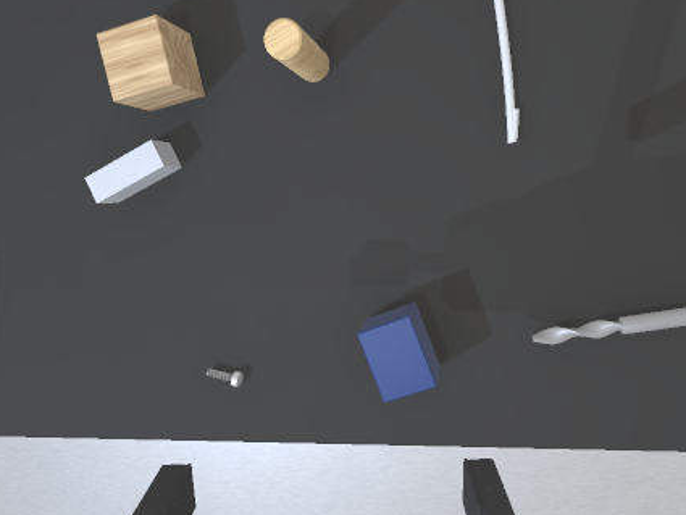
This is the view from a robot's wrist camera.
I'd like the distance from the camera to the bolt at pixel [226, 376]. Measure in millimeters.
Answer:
408 mm.
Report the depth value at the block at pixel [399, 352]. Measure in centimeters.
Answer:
33.9 cm.
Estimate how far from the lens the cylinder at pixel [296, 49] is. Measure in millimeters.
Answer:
307 mm.
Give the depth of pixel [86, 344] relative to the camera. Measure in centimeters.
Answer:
44.1 cm.
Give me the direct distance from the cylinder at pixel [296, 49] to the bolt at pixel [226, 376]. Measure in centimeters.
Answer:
24.1 cm.
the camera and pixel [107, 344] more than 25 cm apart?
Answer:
Yes.
